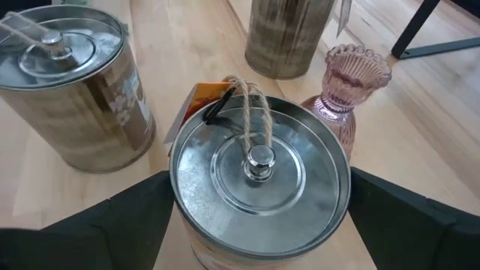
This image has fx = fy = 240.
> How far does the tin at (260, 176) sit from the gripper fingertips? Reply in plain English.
The tin at (260, 176) lies roughly 1.0 centimetres from the fingertips.
